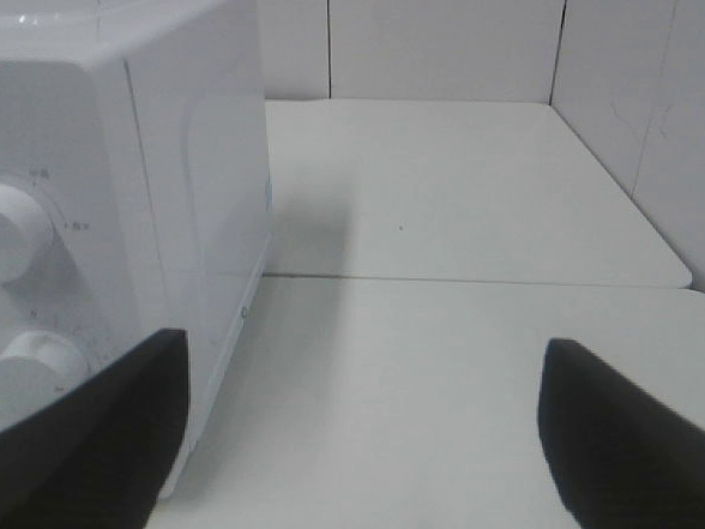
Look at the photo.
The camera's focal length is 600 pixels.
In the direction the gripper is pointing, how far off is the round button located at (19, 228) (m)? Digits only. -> 0.115
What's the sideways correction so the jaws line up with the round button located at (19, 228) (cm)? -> left 13.1
